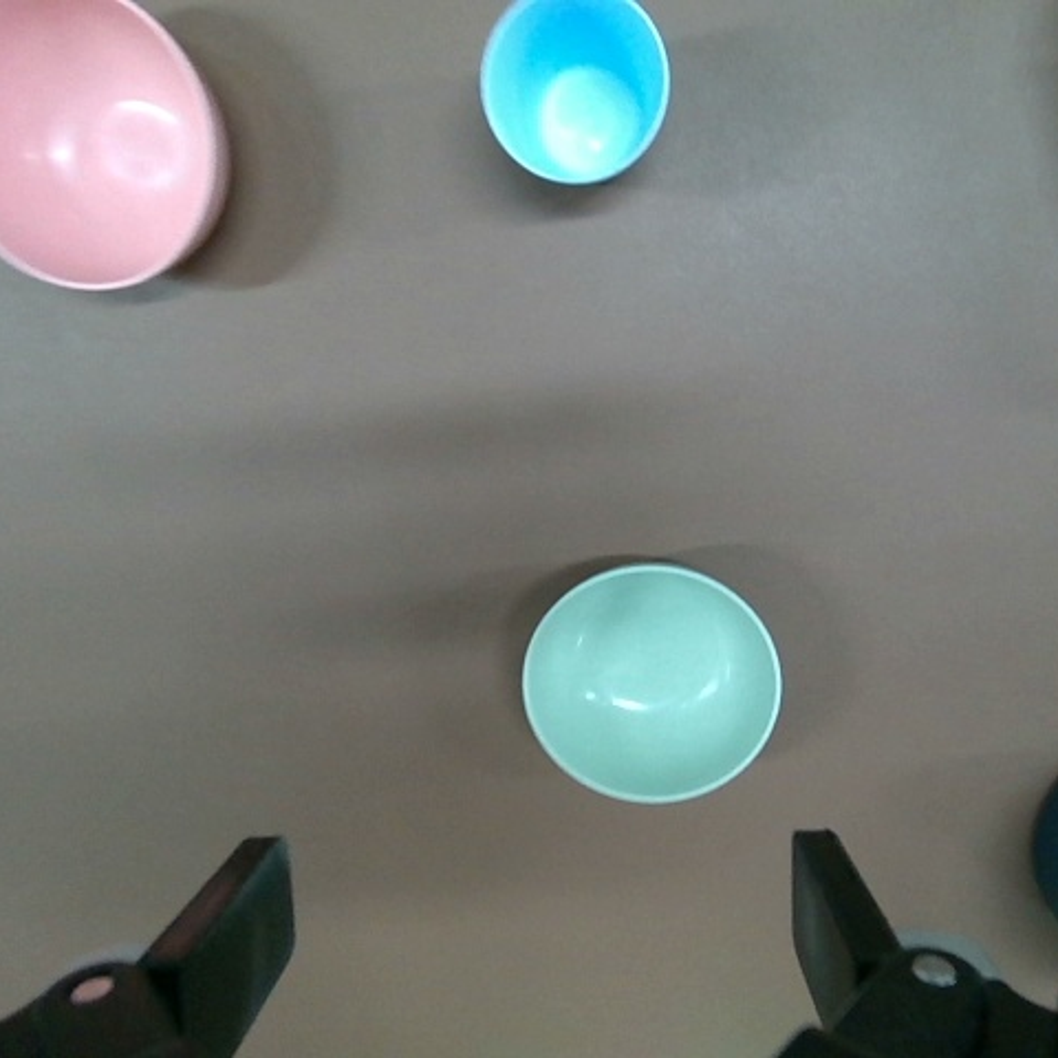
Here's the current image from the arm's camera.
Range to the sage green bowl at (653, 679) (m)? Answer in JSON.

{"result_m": 0.49}

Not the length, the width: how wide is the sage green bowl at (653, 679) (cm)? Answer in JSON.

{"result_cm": 14}

